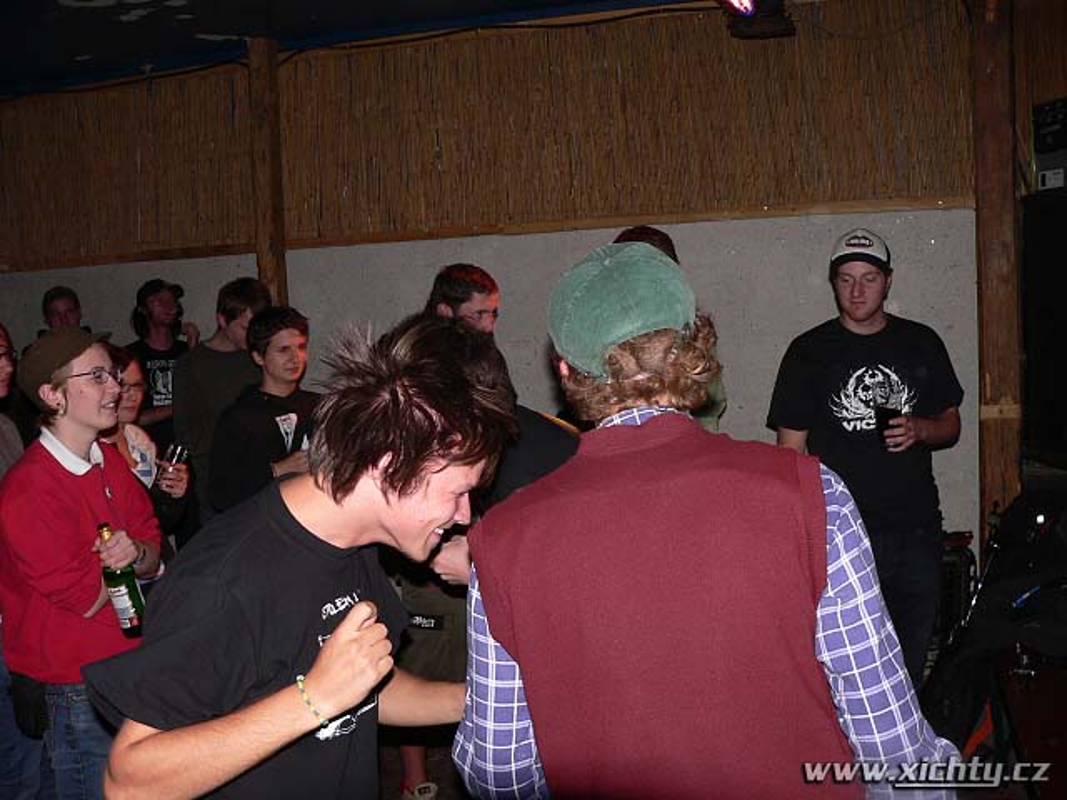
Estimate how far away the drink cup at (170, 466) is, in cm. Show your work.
Endpoints: (173, 443), (173, 490)
True size ~ 12.9 cm
Apparent size = 490 - 443 = 47 px
Focal length ~ 1110 px
Distance from the camera = focal length * true size / apparent size = 1110 * 12.9 / 47 = 304.7 cm
